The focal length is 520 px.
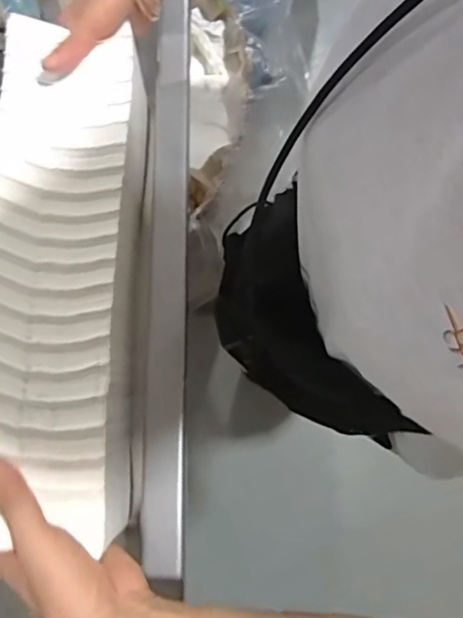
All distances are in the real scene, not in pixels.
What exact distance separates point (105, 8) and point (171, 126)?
13.2 cm

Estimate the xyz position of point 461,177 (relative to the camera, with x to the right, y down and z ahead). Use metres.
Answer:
(0.089, -0.055, 0.202)

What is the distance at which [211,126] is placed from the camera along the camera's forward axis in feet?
2.633

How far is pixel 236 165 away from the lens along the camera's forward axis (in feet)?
2.418

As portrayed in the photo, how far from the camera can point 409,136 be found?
0.729 feet

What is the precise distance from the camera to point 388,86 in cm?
22.9

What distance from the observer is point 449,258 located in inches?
8.47

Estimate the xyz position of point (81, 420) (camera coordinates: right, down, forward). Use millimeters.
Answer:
(-105, 67, 372)

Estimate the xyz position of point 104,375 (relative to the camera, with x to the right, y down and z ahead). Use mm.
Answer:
(-91, 38, 375)

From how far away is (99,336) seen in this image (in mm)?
377

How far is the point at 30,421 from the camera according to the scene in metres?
0.370

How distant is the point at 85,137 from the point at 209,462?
106.4cm

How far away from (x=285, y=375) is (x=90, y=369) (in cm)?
20.0

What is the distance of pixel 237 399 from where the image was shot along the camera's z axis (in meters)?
1.379

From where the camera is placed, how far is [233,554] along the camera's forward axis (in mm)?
1394
